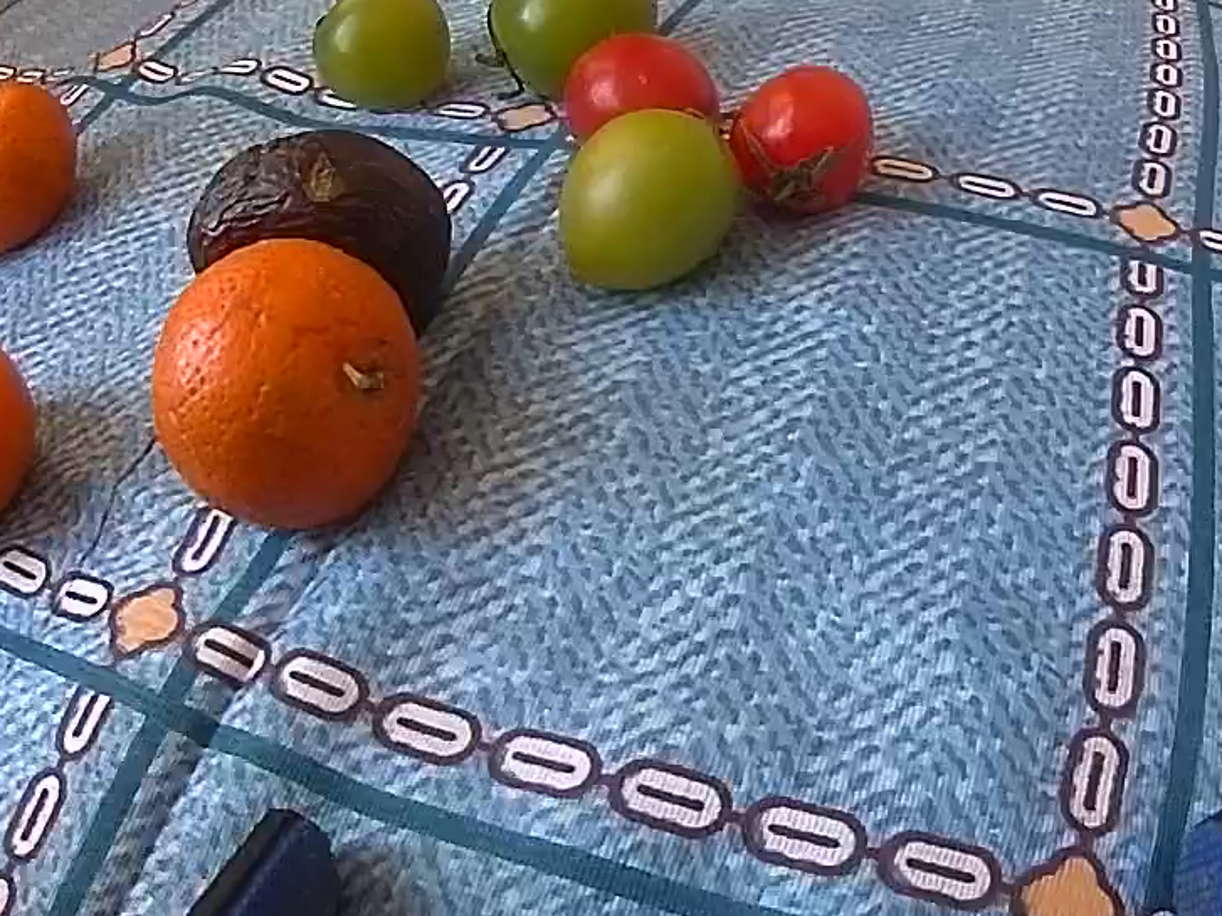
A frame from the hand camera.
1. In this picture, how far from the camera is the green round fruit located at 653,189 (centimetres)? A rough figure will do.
That's 15 cm.
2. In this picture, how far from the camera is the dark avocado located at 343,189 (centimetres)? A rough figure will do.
That's 13 cm.
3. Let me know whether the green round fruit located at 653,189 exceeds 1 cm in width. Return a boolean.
true
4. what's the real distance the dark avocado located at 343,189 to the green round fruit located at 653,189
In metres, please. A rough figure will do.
Roughly 0.05 m.
